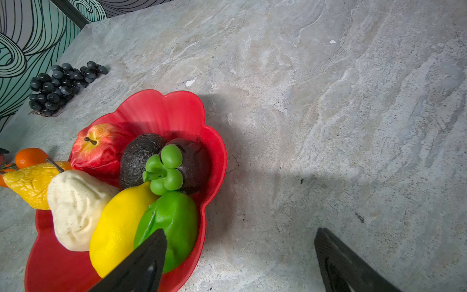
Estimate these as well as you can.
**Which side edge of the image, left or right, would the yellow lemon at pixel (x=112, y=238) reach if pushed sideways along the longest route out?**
Right

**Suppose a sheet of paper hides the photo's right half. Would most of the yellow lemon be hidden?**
No

